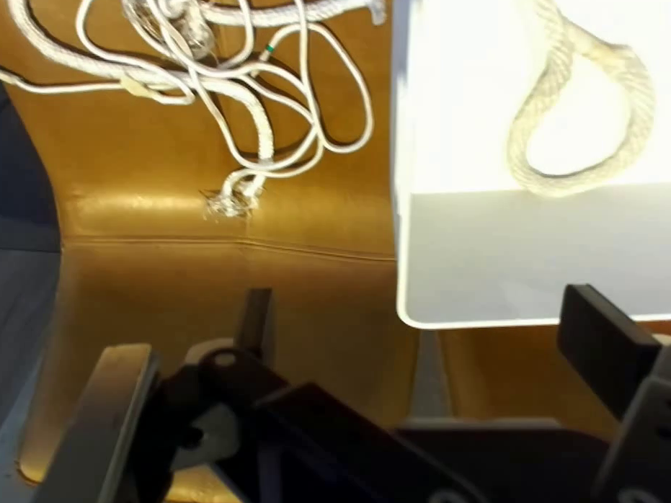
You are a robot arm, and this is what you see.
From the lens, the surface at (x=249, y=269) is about 23.2 inches away.
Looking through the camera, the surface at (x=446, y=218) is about 20.1 inches away.
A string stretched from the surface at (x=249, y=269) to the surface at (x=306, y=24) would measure 10.7 inches.
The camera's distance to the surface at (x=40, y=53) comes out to 18.4 inches.
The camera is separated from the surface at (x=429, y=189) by 21.0 inches.
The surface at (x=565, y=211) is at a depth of 20.0 inches.
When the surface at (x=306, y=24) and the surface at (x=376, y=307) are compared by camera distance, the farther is the surface at (x=376, y=307).
